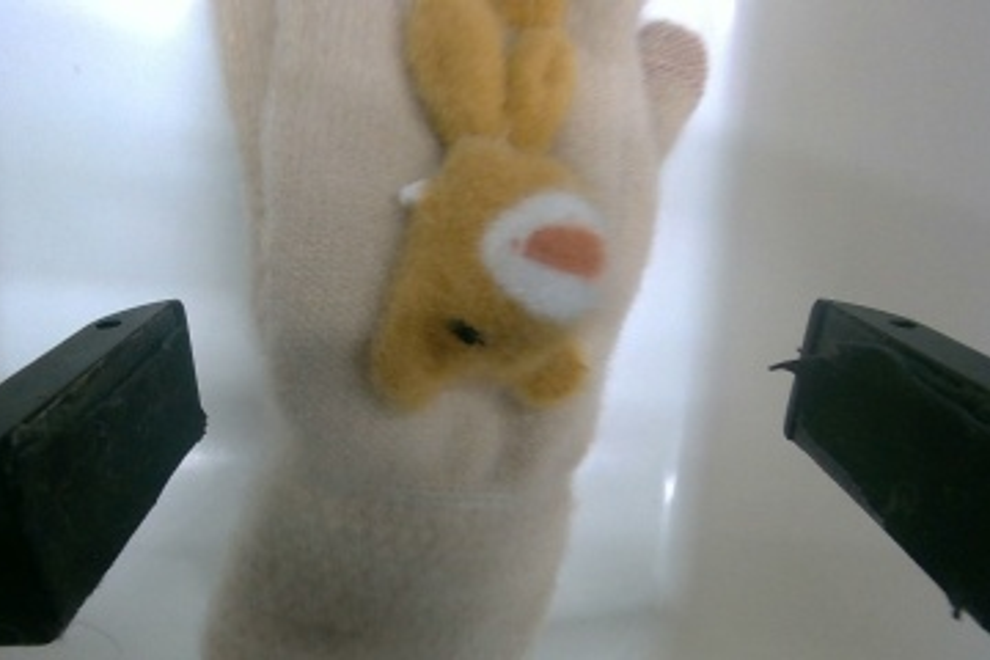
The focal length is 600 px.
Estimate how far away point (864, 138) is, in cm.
18.3
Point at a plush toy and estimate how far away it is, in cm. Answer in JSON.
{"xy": [441, 306], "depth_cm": 9.4}
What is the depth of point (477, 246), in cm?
9.1
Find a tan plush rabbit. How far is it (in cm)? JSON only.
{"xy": [501, 265], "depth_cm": 9.0}
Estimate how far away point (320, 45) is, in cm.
10.1
